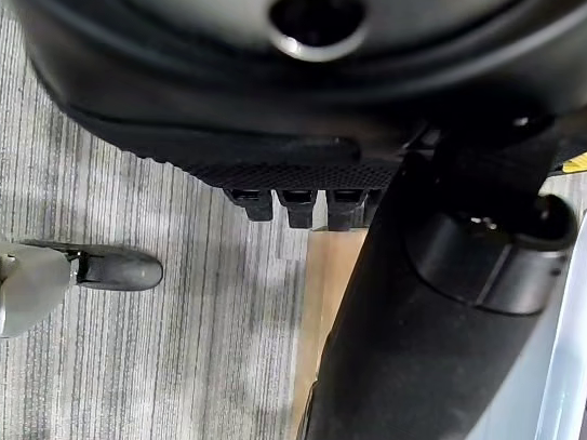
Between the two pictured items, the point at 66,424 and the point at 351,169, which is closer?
the point at 351,169

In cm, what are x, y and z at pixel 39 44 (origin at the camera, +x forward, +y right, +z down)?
(5.4, -3.7, -2.5)

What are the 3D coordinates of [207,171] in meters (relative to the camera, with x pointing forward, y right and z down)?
(0.096, -0.024, -0.013)

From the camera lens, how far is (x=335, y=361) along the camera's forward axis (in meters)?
0.075

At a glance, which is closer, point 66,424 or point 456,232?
point 456,232

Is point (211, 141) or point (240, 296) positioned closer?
point (211, 141)

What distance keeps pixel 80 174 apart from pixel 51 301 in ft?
0.773

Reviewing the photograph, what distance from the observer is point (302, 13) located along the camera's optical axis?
0.154 feet

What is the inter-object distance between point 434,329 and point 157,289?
0.567m

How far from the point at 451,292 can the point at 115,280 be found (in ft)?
1.849

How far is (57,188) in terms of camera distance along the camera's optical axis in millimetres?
524

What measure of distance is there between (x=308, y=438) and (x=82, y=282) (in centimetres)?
53.2

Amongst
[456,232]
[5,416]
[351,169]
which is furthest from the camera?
[5,416]

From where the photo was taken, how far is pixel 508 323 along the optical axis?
0.058 meters

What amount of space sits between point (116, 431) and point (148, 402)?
0.062m

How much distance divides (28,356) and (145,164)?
12.94 inches

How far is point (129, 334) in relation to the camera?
54.9cm

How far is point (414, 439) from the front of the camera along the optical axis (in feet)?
0.227

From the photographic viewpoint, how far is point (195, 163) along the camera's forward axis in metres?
0.082

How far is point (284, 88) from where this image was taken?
0.053 metres

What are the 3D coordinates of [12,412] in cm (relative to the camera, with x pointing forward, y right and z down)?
(50.2, -41.1, 28.3)

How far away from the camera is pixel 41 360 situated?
0.515 meters

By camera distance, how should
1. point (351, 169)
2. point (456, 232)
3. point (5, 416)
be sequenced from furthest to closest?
point (5, 416)
point (351, 169)
point (456, 232)
